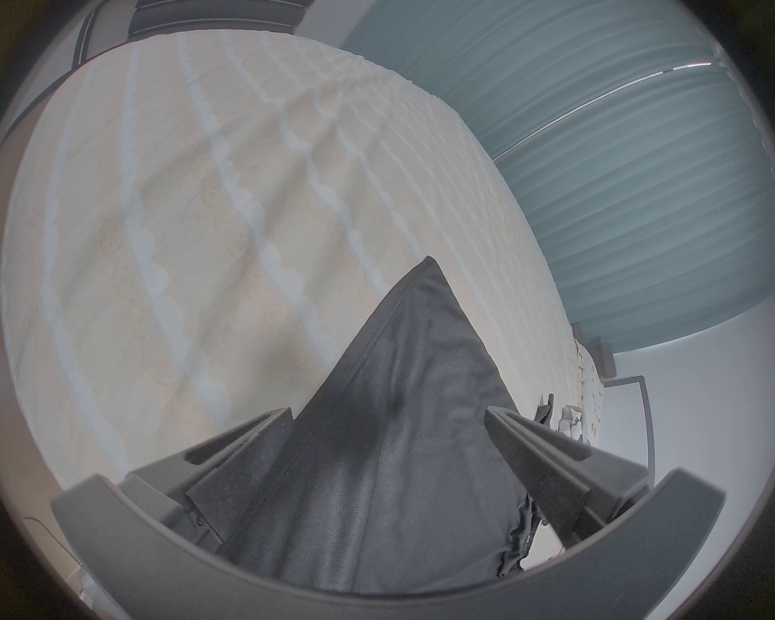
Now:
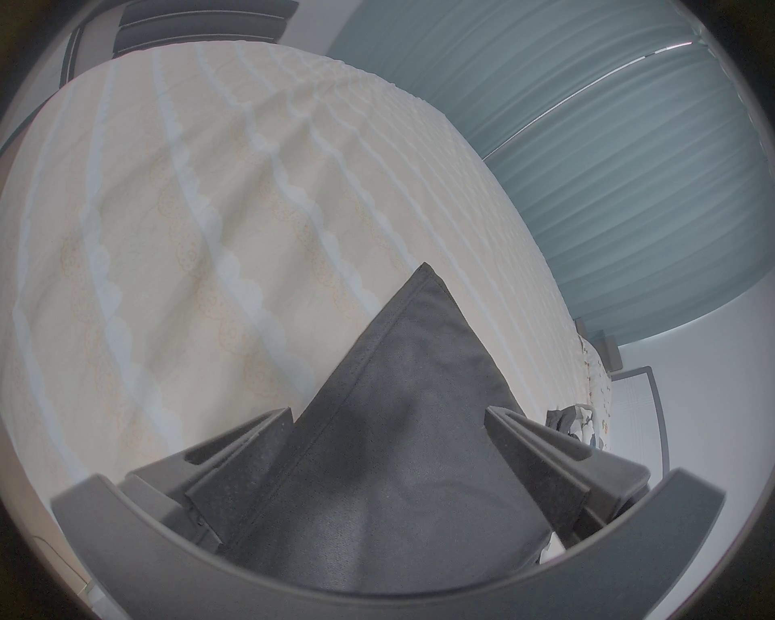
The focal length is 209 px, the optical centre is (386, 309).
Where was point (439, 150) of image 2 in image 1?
[452, 152]
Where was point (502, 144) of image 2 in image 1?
[513, 146]
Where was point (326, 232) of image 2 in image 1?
[353, 230]
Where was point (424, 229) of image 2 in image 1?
[435, 230]
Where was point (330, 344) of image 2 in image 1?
[355, 328]
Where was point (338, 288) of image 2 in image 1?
[363, 280]
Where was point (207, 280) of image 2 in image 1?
[253, 267]
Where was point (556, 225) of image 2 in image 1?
[561, 230]
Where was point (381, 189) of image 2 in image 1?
[399, 191]
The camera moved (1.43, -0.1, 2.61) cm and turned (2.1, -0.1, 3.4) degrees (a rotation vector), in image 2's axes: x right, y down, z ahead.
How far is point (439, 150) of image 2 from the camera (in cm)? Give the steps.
In image 1: (452, 152)
Lens distortion: too large to triangulate
Estimated depth ≈ 44.2 cm
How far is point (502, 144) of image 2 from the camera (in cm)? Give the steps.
In image 1: (513, 146)
Lens distortion: too large to triangulate
Estimated depth ≈ 96.2 cm
